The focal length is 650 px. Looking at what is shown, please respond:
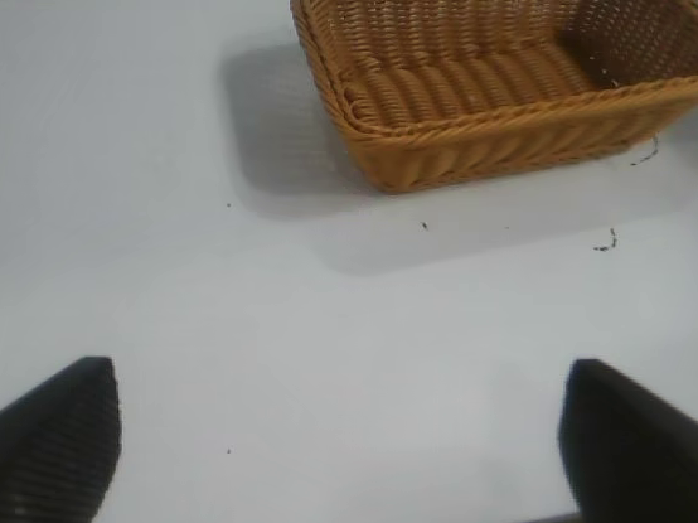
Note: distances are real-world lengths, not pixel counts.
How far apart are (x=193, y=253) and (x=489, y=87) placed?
0.778 feet

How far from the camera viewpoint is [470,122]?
1.109ft

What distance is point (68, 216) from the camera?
0.400 metres

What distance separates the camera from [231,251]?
387 millimetres

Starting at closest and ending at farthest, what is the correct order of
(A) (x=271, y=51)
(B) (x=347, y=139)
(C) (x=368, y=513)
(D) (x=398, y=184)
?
1. (C) (x=368, y=513)
2. (B) (x=347, y=139)
3. (D) (x=398, y=184)
4. (A) (x=271, y=51)

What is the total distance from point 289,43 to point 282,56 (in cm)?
1.6

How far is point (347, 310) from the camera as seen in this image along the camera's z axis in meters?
0.365

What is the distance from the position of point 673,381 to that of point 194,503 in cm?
25.0

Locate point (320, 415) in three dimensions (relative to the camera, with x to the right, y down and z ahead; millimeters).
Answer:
(-14, 78, 329)

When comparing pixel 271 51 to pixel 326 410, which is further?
pixel 271 51

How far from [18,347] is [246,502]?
15.1cm

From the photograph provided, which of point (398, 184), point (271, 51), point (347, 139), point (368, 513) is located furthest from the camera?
point (271, 51)

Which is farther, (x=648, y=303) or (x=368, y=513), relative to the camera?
(x=648, y=303)

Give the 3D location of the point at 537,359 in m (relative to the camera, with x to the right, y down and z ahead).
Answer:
(0.101, 0.053, 0.351)

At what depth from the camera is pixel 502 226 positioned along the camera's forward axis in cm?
40.3

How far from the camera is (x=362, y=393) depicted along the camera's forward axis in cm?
33.6

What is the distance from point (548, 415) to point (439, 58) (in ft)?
0.888

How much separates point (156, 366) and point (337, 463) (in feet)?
0.354

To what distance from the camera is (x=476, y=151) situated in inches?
14.73

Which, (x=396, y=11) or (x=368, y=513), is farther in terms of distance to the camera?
(x=396, y=11)

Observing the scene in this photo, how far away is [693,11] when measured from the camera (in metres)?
0.405

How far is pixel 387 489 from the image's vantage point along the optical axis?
0.308 metres

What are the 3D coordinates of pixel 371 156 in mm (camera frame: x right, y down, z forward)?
(12, -58, 359)
